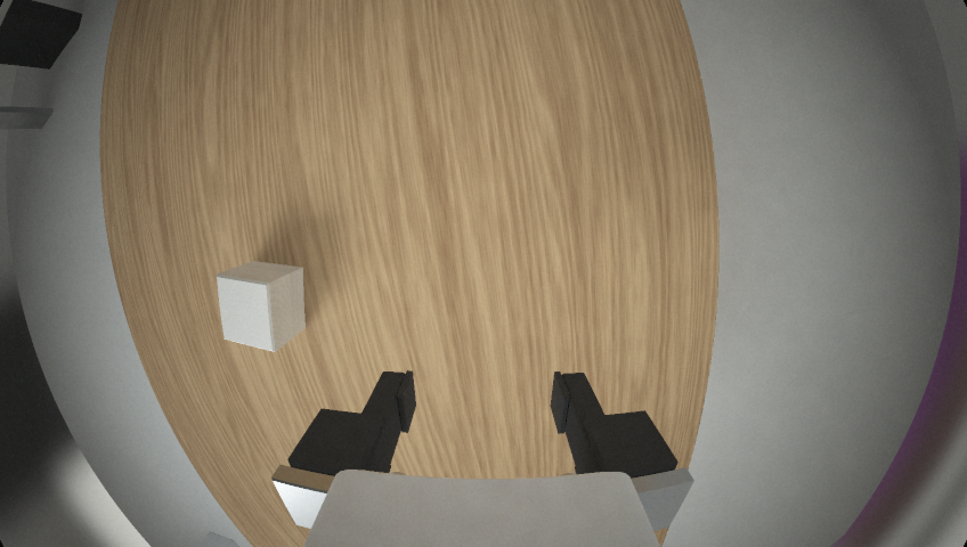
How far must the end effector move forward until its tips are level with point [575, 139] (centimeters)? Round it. 8
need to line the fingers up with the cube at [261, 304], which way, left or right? left
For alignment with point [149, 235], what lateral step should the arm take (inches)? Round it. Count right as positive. -11
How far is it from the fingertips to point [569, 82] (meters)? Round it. 0.16
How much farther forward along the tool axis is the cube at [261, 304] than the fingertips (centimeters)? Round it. 4
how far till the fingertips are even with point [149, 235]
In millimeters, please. 80
